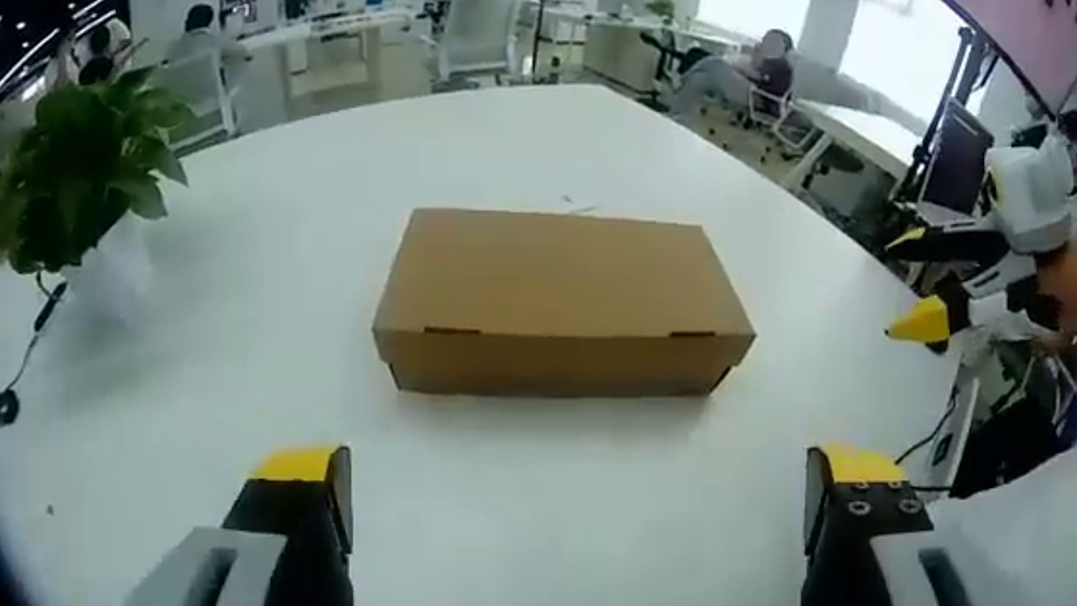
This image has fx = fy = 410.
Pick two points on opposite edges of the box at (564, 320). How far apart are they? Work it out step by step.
Physical size ~ 16.6 cm
Endpoints: (562, 395), (568, 217)
Size in the image = sqrt((568 - 562)**2 + (395 - 217)**2) = 178 px
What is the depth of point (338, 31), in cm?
216.1
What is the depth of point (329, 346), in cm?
34.7
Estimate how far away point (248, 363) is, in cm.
30.9
